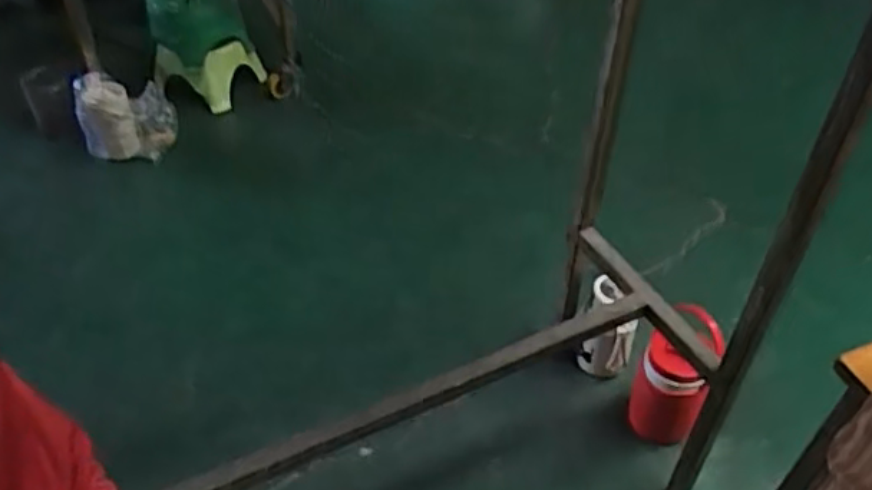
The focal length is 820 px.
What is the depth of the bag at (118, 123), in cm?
167.3
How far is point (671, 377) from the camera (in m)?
1.421
